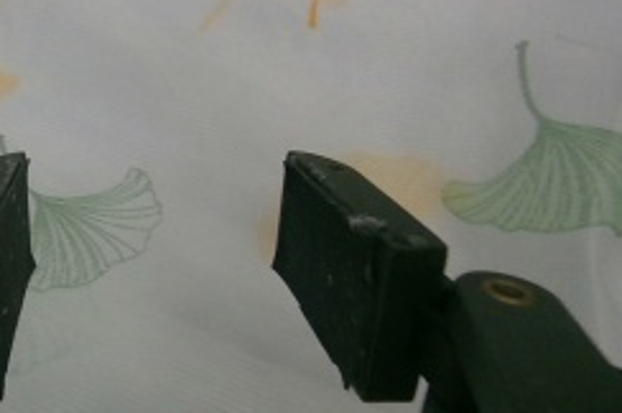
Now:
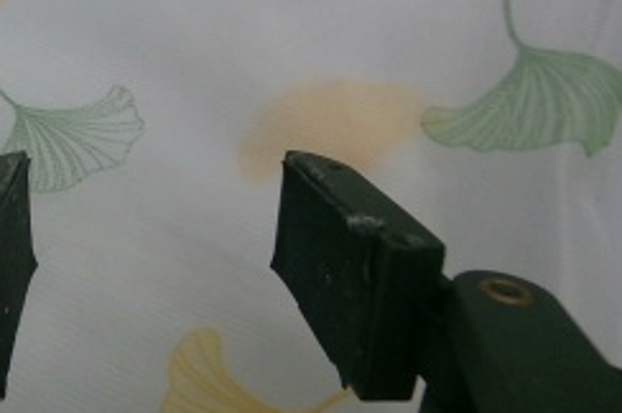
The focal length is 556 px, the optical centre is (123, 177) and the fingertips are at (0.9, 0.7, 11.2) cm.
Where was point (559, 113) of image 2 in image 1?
[585, 194]
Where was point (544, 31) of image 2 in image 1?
[563, 101]
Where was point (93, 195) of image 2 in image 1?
[114, 288]
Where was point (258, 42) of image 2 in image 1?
[272, 116]
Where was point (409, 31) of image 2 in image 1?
[424, 102]
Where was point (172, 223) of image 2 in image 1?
[193, 314]
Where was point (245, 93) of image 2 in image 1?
[262, 171]
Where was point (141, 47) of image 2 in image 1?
[156, 127]
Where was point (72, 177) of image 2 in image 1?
[94, 269]
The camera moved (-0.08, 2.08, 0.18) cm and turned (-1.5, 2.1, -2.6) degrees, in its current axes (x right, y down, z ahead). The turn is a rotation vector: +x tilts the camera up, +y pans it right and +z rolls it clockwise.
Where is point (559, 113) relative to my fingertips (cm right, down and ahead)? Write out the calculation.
Same point in image 1: (585, 194)
Lens distortion: small
Without the rotation = (585, 194) rotated by (1.5, -2.1, 2.6) degrees = (550, 199)
Shift in y = 199 - 113 = 86 px
Pixels from centre = 199 - 177 = 22 px
Depth = (focal length * move down - pixels from centre * move ahead) / shift = (556 * 2.08 - 22 * 0.18) / 86 = (1156.48 - 3.96) / 86 = 1152.52 / 86 = 13.4 cm
Right of the camera = (x - centre x) * depth / focal length = (559 - 123) * 13.4 / 556 = 10.5 cm
Down from the camera = (y - centre y) * depth / focal length = (113 - 177) * 13.4 / 556 = -1.5 cm
Offset = (right, down, depth) - fingertips = (10.5, -1.5, 13.4) - (0.9, 0.7, 11.2) = (9.6, -2.2, 2.2) cm
Is that point where the fingertips would close? no
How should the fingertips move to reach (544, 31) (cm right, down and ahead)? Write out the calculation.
Same point in image 1: (563, 101)
Lens distortion: small
Without the rotation = (563, 101) rotated by (1.5, -2.1, 2.6) degrees = (535, 108)
Shift in y = 108 - 31 = 77 px
Pixels from centre = 108 - 177 = -69 px
Depth = (focal length * move down - pixels from centre * move ahead) / shift = (556 * 2.08 - (-69) * 0.18) / 77 = (1156.48 - (-12.42)) / 77 = 1168.9 / 77 = 15.2 cm
Right of the camera = (x - centre x) * depth / focal length = (544 - 123) * 15.2 / 556 = 11.5 cm
Down from the camera = (y - centre y) * depth / focal length = (31 - 177) * 15.2 / 556 = -4.0 cm
Offset = (right, down, depth) - fingertips = (11.5, -4.0, 15.2) - (0.9, 0.7, 11.2) = (10.6, -4.7, 4.0) cm
Is that point where the fingertips would close? no
